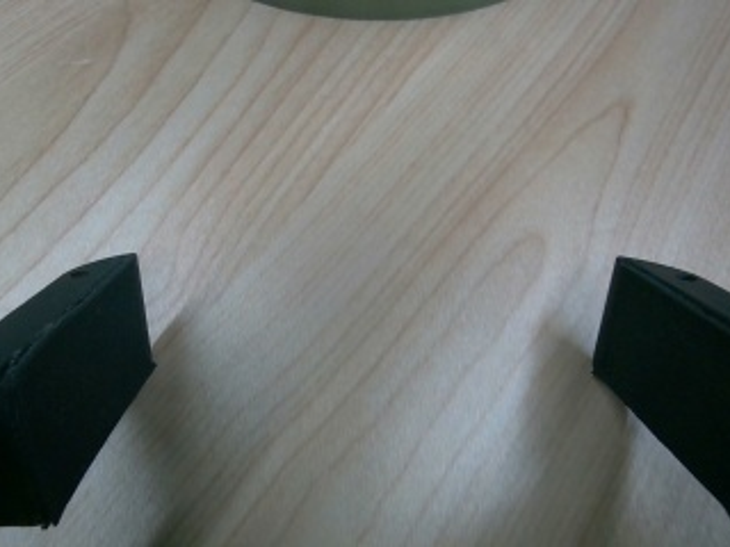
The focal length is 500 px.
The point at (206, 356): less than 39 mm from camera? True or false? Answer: false
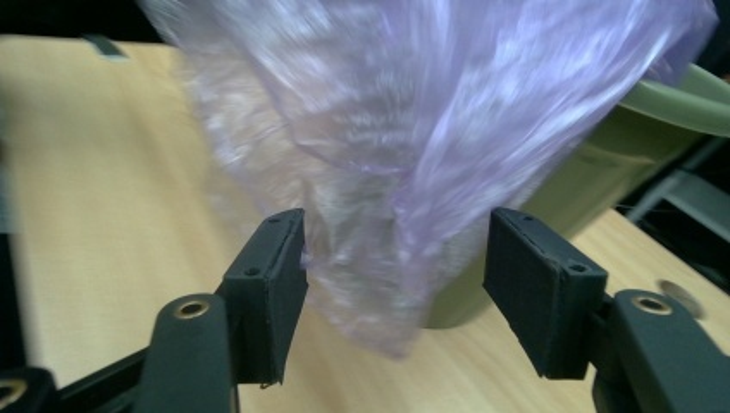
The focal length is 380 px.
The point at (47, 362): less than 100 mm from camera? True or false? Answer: false
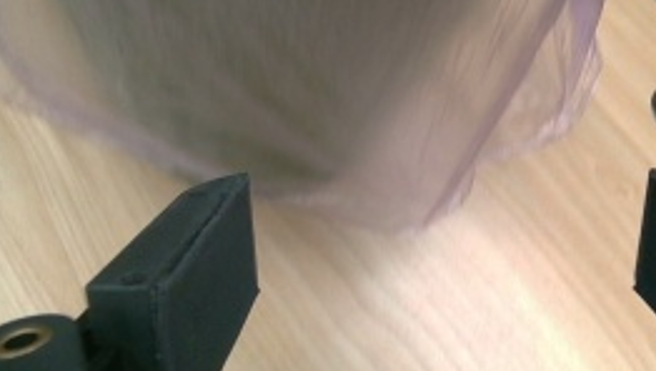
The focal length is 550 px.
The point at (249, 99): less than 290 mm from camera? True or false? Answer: true
